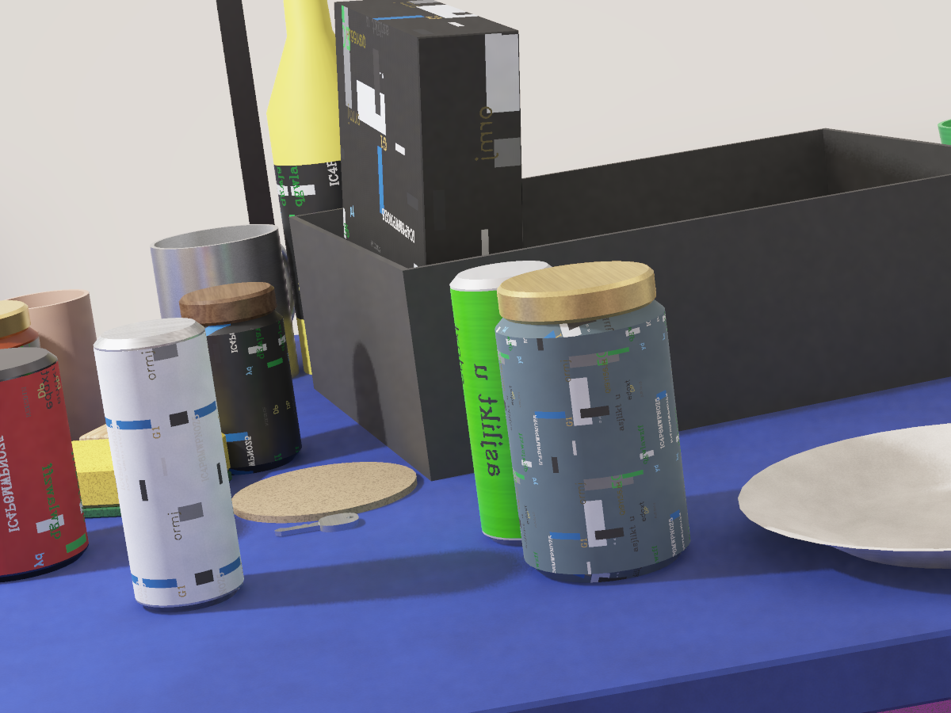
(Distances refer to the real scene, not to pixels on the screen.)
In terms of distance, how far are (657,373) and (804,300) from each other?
0.976 ft

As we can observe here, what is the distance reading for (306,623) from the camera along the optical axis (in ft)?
3.269

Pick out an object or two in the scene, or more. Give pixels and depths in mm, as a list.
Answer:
- coaster [324, 492]: 1205 mm
- key [324, 524]: 1142 mm

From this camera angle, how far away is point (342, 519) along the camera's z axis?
1148 mm

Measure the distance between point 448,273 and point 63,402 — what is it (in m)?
0.220

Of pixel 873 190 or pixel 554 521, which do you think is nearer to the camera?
pixel 554 521

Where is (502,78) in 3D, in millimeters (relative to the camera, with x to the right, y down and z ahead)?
(16, -160, 1252)

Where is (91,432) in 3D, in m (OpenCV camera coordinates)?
(-0.238, 0.047, 1.348)

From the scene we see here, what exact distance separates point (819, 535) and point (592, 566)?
0.105 m

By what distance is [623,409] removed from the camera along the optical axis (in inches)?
38.55

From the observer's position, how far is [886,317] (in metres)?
1.281

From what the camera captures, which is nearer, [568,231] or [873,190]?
[873,190]

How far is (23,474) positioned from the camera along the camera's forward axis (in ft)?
3.657

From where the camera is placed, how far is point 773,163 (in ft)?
5.138

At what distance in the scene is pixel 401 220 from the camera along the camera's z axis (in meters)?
1.307

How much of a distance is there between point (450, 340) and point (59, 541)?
240 mm

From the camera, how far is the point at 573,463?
98.4cm

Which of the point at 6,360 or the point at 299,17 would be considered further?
the point at 299,17
